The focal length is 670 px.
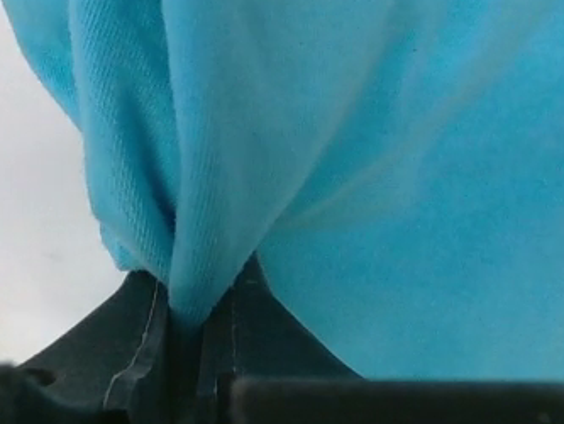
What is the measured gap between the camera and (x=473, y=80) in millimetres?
165

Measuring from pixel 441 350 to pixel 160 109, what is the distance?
12.3cm

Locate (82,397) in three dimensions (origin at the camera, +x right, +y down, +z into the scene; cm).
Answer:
(-2.0, 1.9, 6.6)

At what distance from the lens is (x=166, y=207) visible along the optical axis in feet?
0.357

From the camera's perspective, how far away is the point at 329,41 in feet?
0.450

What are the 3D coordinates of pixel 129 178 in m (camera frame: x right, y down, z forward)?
(-0.024, -0.005, 0.104)

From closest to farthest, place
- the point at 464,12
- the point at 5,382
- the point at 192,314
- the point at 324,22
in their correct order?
the point at 5,382, the point at 192,314, the point at 324,22, the point at 464,12

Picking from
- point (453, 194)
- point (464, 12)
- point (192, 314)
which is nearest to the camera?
point (192, 314)

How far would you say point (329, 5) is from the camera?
0.445 feet

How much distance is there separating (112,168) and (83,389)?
43 millimetres

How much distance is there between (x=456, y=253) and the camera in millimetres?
185

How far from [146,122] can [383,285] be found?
98 millimetres

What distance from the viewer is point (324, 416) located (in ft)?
0.111

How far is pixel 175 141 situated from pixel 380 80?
0.067 metres

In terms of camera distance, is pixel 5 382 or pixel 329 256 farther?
pixel 329 256

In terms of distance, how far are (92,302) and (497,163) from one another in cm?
15.5

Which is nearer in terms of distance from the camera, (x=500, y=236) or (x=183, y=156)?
(x=183, y=156)

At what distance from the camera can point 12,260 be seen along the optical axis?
0.252 meters

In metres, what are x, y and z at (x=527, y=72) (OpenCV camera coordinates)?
(0.062, -0.036, 0.171)

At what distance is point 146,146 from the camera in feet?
0.344

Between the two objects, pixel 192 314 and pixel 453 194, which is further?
pixel 453 194

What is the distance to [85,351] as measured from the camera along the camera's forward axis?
0.274ft

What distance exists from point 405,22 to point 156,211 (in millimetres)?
80
